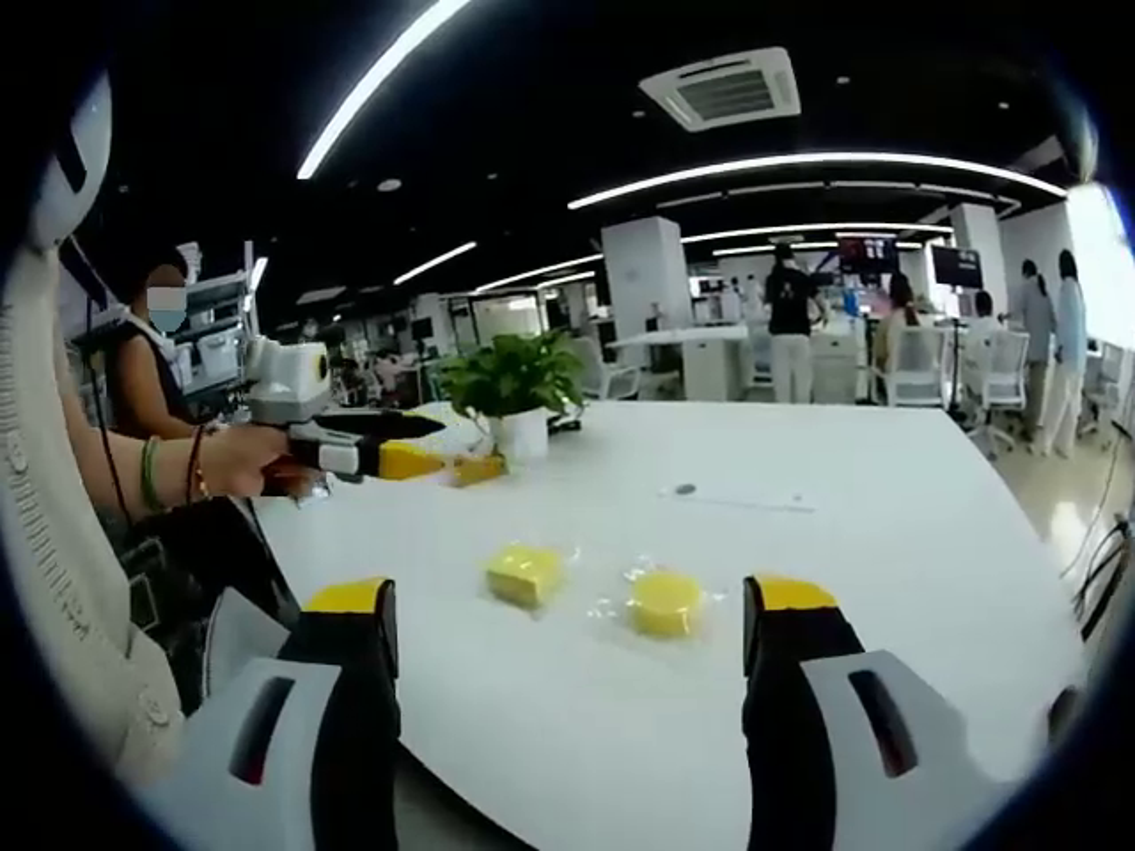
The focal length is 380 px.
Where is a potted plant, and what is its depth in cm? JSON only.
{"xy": [518, 380], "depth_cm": 86.7}
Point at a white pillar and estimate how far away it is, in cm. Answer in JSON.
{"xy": [644, 256], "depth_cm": 537.7}
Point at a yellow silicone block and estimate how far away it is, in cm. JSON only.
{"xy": [664, 598], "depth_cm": 36.4}
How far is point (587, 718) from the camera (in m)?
0.264
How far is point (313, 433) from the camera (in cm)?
25.6
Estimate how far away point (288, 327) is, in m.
4.778
